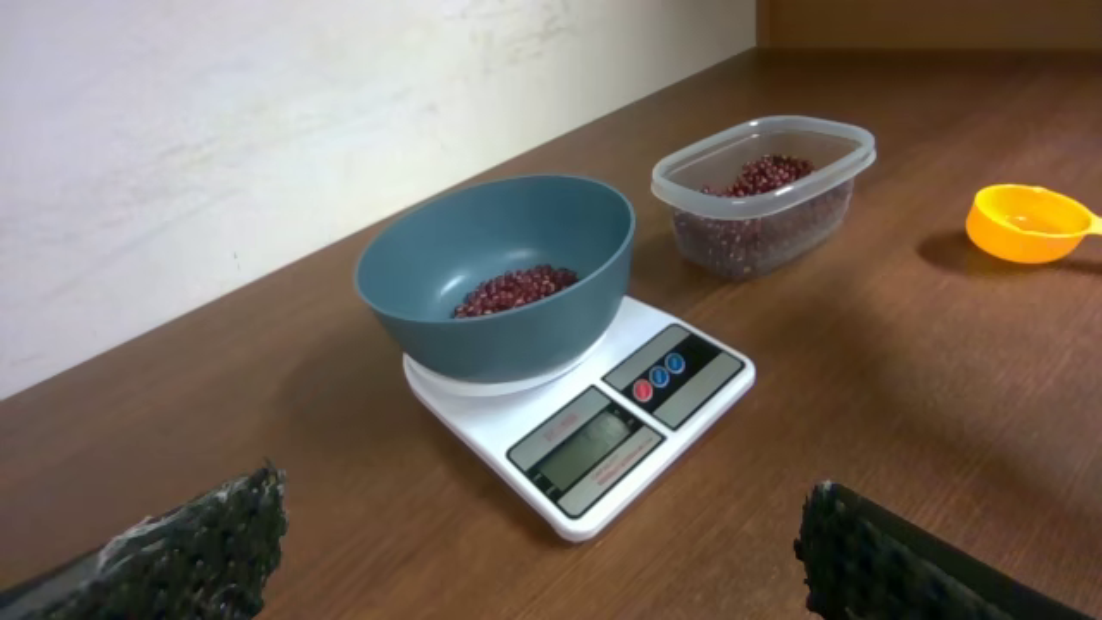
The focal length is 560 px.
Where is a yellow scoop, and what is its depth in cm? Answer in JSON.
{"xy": [1027, 224], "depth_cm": 38.0}
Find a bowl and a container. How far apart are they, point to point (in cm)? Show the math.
Bowl: pixel (522, 223), depth ~ 40.8 cm
Container: pixel (741, 235), depth ~ 39.0 cm
Gap across the image ~ 15.4 cm
Depth gap = 40.8 - 39.0 = 1.8 cm
Straight-line distance = sqrt(gap across the image**2 + depth gap**2) = sqrt(15.4**2 + 1.8**2) = 15.5 cm
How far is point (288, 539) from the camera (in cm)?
30.8
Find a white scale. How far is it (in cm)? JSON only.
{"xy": [579, 431], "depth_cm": 30.6}
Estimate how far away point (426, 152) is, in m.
0.670
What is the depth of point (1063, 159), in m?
0.482
